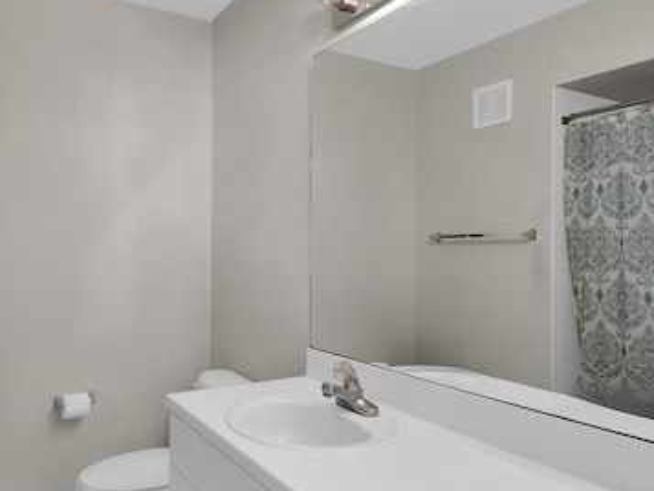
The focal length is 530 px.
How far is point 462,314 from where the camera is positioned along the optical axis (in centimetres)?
139

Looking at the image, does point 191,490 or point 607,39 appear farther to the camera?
point 191,490

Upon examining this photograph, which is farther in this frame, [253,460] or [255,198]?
[255,198]

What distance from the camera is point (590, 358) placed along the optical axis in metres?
1.16

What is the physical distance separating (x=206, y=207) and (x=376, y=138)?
45.9 inches

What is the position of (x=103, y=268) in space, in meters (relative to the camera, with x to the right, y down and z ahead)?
(-1.01, 0.10, 2.23)

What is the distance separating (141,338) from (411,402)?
1.38m

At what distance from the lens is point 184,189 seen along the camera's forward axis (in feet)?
8.06

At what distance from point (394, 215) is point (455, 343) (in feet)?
1.30

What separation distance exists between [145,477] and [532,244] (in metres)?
1.50

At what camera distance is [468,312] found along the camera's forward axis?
138 centimetres

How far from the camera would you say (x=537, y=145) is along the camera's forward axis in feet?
4.07

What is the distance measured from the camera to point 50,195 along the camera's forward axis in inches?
82.4

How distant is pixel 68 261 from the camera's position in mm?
2136

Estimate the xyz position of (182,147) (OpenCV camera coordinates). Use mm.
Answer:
(-702, -470, 2454)

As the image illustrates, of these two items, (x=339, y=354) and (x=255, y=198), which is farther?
(x=255, y=198)

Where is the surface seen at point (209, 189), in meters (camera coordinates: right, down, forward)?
(-0.59, -0.27, 2.53)

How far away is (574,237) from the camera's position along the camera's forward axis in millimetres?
1183

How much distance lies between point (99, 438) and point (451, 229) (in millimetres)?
1802

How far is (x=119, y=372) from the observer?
7.45 ft

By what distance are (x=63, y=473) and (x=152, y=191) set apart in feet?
4.33

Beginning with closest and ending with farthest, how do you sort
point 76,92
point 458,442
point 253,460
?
point 253,460, point 458,442, point 76,92

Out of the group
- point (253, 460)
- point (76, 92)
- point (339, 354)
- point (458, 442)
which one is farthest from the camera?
point (76, 92)
